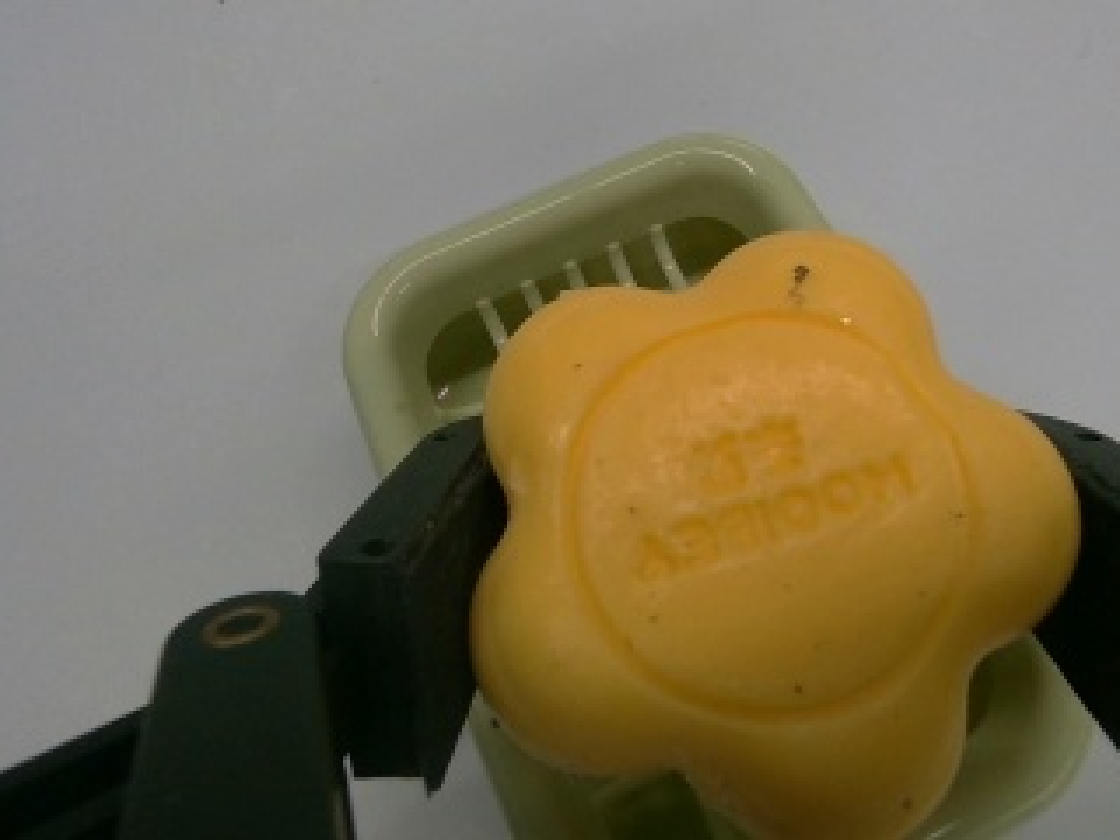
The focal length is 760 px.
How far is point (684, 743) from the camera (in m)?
0.066
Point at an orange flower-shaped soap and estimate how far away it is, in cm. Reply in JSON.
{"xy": [792, 533], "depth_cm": 6.7}
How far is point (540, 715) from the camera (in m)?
0.066
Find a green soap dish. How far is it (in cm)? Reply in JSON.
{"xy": [631, 225], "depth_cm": 14.1}
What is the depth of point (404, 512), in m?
0.074
